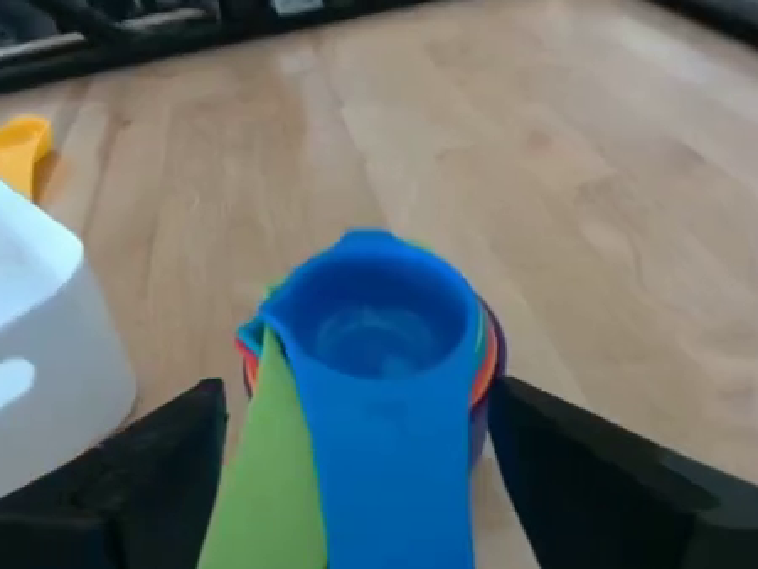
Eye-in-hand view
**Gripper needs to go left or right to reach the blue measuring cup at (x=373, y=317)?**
Right

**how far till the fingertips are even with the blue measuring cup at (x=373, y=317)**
Roughly 3.3 inches

